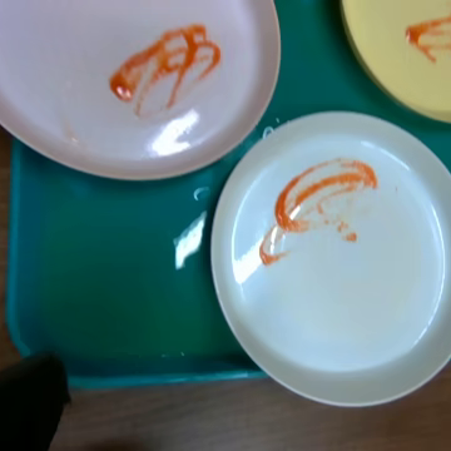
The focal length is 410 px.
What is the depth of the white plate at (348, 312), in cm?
26.7
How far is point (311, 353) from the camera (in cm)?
27.0
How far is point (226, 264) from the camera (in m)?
0.260
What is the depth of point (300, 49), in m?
0.289
